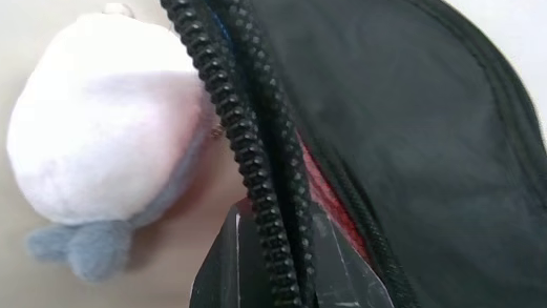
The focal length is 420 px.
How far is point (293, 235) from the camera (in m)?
0.065
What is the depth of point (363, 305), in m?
0.062
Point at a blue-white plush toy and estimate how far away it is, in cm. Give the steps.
Location: (125, 166)
Edge pixels: (18, 101), (186, 187)
Size in pixels = √((186 - 18)² + (187 - 101)²) = 189 px
Real size ≈ 6.0 cm
Depth = focal length × real size / size in pixels = 420 × 6.0 / 189 = 13.3 cm
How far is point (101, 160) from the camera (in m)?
0.125
